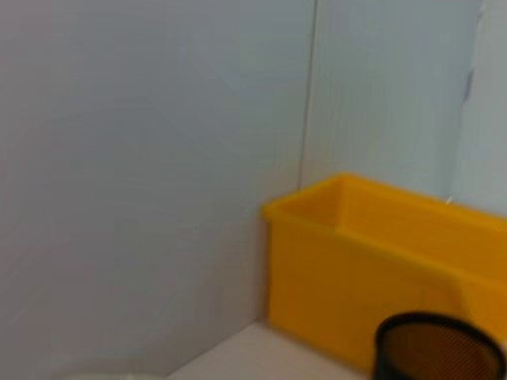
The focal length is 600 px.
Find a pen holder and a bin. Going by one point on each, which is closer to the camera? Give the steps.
Pen holder: at (439, 353), depth ≈ 41.9 cm
Bin: at (402, 271), depth ≈ 46.6 cm
Comparison: 41.9 < 46.6
Closer to the camera: pen holder
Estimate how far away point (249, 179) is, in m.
0.516
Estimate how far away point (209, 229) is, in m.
0.489
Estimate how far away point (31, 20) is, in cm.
32.5
